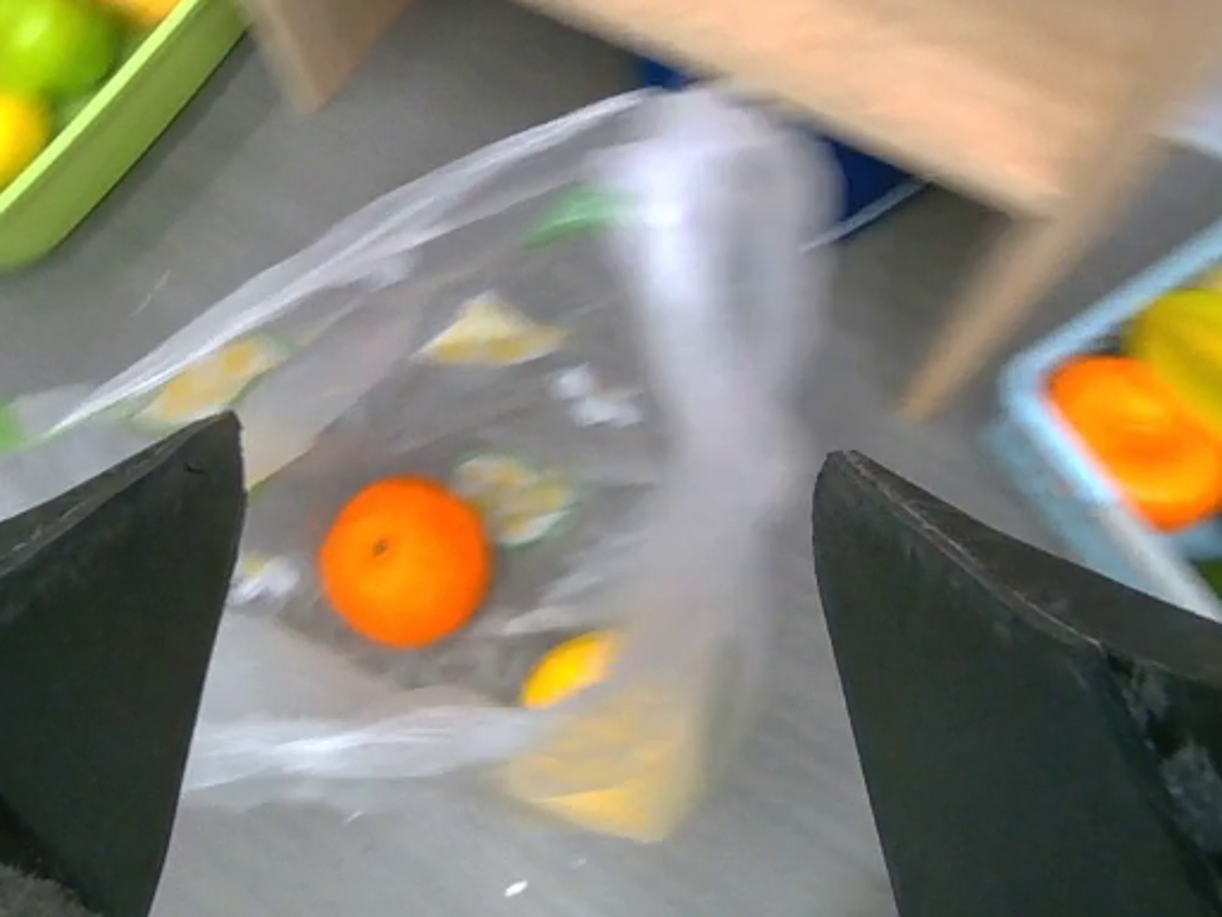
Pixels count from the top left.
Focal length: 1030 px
Considering only width, is the orange at (406,560) too wide to pass between fingers opened to 10 centimeters? Return a boolean.
False

Camera stays still; the orange at (406,560) moves. Right or left to be horizontally centred?
right

